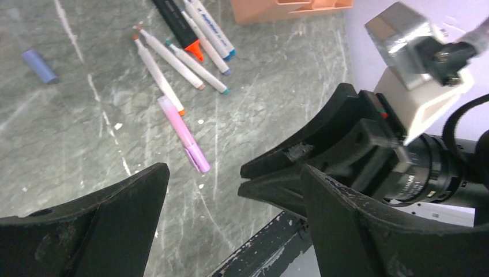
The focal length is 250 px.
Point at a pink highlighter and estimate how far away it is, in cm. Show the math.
Location: (192, 150)
Edge pixels: (161, 97), (205, 172)
Apparent size = sqrt((205 - 161)**2 + (172 - 97)**2) = 87 px
Physical size ~ 12.1 cm
Distance = focal length * physical size / apparent size = 250 * 12.1 / 87 = 34.8 cm
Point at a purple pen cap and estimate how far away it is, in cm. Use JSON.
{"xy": [31, 57], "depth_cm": 23.5}
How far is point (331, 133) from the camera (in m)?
0.20
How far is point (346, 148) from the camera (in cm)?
16.4
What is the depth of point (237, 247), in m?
0.42
